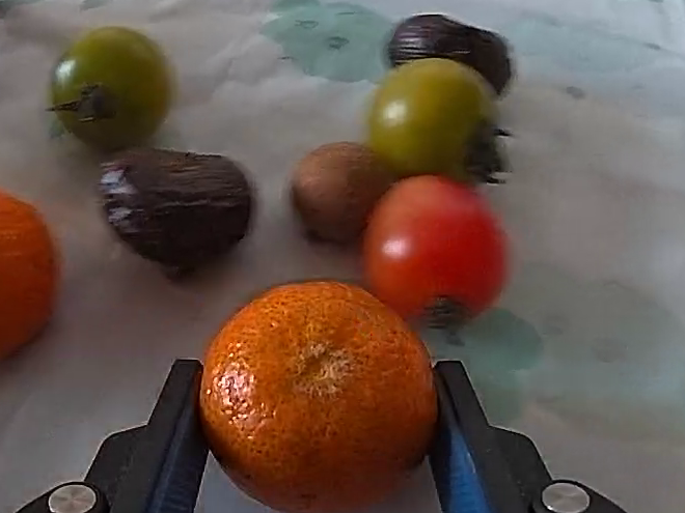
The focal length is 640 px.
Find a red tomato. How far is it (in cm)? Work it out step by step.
Position in the image: (433, 247)
Endpoints: (363, 248), (507, 248)
Size in the image = 507 - 363 = 144 px
Actual size ≈ 3.1 cm
Distance = focal length · actual size / size in the image = 640 · 3.1 / 144 = 13.8 cm
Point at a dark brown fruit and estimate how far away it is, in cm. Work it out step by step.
Position in the image: (179, 209)
Endpoints: (103, 204), (250, 221)
Size in the image = √((250 - 103)² + (221 - 204)²) = 148 px
Actual size ≈ 3.4 cm
Distance = focal length · actual size / size in the image = 640 · 3.4 / 148 = 14.7 cm
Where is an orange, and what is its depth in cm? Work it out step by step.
Position in the image: (318, 388)
Endpoints: (200, 407), (434, 388)
Size in the image = √((434 - 200)² + (407 - 388)²) = 235 px
Actual size ≈ 3.8 cm
Distance = focal length · actual size / size in the image = 640 · 3.8 / 235 = 10.3 cm
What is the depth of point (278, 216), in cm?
16.6
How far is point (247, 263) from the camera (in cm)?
15.7
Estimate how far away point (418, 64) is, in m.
0.156
